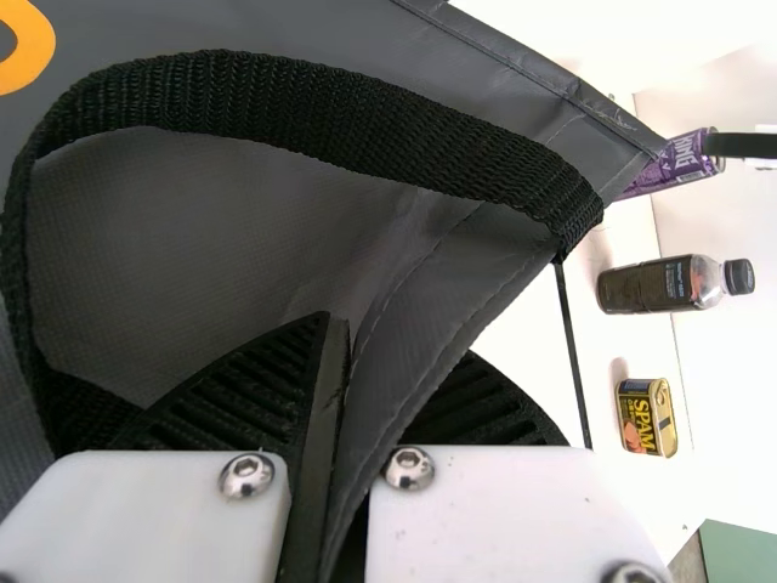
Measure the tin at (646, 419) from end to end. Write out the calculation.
Real size: about 9.3 cm
Opposite edges: (641, 380), (651, 454)
Size in the image = sqrt((651 - 641)^2 + (454 - 380)^2) = 75 px
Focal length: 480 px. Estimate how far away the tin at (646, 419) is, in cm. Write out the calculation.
Depth = focal length * real size / size in the image = 480 * 9.3 / 75 = 59.5 cm
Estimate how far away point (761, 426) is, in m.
0.670
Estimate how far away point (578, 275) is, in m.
0.595
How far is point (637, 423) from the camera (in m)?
0.596
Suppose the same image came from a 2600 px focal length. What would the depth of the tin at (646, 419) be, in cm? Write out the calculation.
Depth = focal length * real size / size in the image = 2600 * 9.3 / 75 = 322.4 cm
